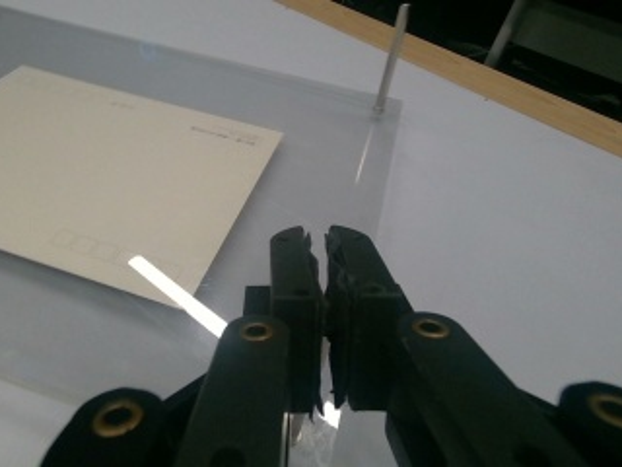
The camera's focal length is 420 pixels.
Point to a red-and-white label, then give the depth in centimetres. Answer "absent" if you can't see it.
absent
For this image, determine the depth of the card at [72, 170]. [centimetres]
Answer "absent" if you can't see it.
22.0 cm
